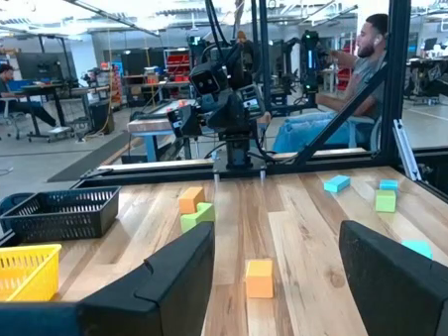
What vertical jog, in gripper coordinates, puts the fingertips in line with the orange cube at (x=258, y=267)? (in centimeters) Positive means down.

16.3

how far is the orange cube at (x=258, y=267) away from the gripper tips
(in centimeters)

27.2

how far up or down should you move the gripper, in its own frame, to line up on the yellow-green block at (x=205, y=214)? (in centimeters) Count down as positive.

17.6

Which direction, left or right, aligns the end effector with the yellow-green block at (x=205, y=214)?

left

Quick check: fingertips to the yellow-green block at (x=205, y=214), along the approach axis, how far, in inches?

15.0

